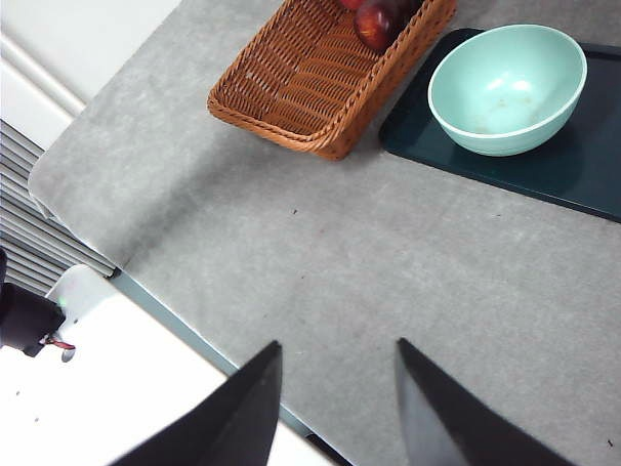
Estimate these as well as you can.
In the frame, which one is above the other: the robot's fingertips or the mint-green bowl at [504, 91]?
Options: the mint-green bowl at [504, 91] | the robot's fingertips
the mint-green bowl at [504, 91]
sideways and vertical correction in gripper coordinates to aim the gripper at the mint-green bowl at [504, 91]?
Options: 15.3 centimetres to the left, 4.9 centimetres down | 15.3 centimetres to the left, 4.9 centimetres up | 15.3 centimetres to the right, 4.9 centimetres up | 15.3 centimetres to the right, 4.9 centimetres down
15.3 centimetres to the right, 4.9 centimetres up
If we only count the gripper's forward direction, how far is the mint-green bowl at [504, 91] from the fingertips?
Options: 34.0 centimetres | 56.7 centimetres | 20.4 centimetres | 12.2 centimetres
34.0 centimetres
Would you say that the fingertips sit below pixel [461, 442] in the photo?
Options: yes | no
no
